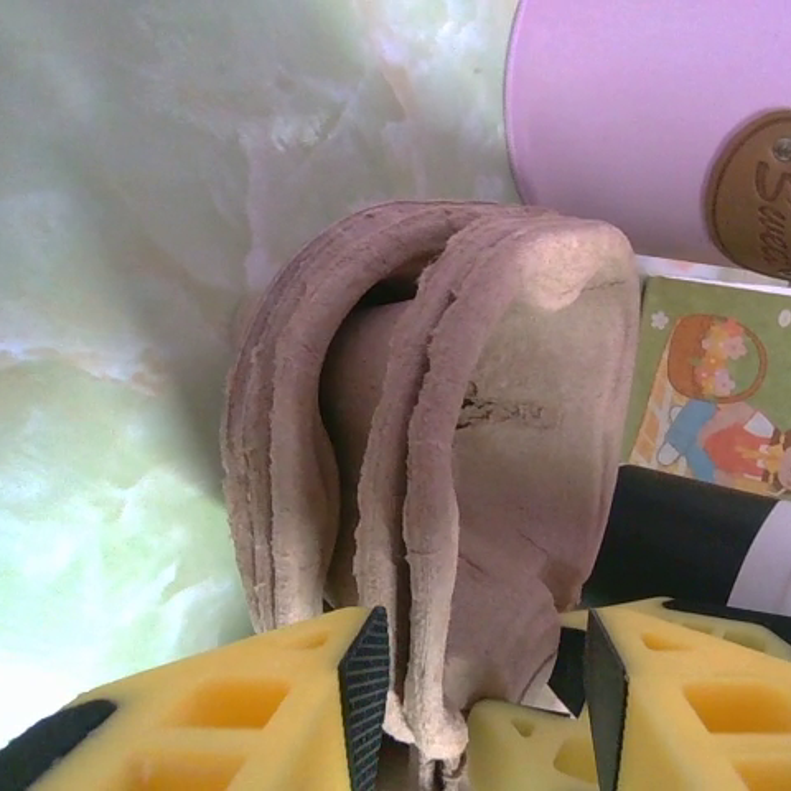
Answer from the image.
**Suppose the pink cup stays put and the oval brown badge is blown away from it. Would the oval brown badge drift to the right in the photo?**
Yes.

**If this camera image were flipped horizontally once, which side of the pink cup would the oval brown badge be on: left or right?**
Left.

